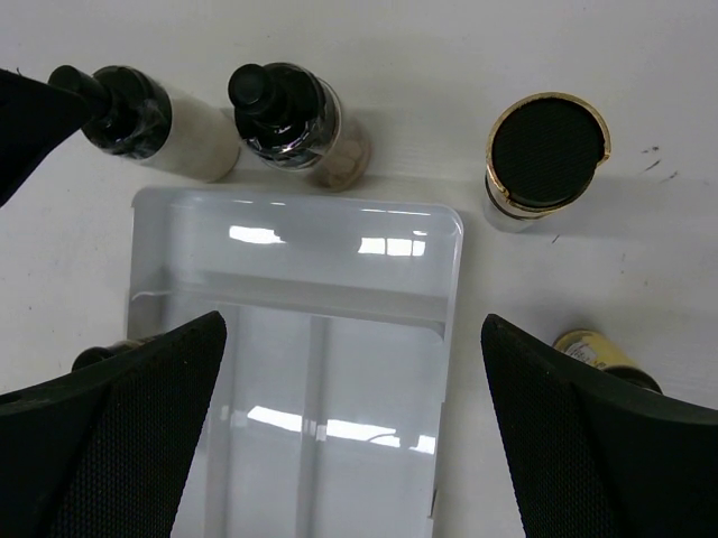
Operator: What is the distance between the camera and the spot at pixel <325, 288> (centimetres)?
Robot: 36.0 centimeters
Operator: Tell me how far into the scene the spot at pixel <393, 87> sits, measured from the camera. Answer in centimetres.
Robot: 34.5 centimeters
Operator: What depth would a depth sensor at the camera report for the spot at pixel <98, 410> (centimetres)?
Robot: 8.1 centimeters
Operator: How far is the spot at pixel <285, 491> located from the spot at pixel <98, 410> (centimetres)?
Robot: 33.5 centimeters
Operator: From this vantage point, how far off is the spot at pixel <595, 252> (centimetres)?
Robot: 31.2 centimeters
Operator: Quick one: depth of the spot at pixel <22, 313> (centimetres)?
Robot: 44.4 centimeters
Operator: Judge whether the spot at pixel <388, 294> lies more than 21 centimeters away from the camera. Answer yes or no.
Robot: yes
